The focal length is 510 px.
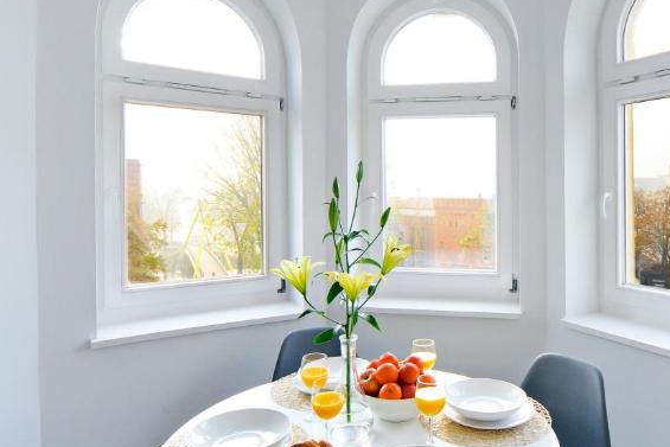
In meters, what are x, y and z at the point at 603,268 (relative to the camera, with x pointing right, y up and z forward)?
(1.28, -0.22, 2.24)

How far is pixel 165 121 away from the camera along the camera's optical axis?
263 cm

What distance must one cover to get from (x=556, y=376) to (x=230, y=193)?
5.95ft

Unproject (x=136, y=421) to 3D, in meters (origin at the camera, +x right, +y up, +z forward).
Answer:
(-0.79, -0.82, 2.33)

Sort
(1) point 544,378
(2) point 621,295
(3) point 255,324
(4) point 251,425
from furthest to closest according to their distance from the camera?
(3) point 255,324 → (2) point 621,295 → (1) point 544,378 → (4) point 251,425

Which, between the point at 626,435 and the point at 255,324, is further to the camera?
the point at 255,324

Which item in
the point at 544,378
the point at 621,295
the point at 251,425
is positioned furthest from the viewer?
the point at 621,295

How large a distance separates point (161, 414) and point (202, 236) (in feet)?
2.72

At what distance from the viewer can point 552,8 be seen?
7.34 ft

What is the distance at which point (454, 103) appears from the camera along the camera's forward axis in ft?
8.64

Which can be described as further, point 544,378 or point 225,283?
point 225,283

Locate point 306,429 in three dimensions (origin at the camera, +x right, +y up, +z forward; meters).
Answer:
(-0.06, -0.58, 1.48)

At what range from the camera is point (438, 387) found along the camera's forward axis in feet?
4.34

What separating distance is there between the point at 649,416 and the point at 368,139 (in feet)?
6.19

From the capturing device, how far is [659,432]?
175 cm

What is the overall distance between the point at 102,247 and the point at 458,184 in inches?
66.6

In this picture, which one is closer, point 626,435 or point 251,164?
point 626,435

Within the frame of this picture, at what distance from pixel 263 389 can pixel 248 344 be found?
73 centimetres

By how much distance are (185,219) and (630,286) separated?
2.14 m

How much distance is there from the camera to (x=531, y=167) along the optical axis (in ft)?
7.63

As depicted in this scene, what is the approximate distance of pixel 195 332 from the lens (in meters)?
2.41

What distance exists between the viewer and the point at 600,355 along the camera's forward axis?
6.57 ft

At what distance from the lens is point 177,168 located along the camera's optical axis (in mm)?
2656
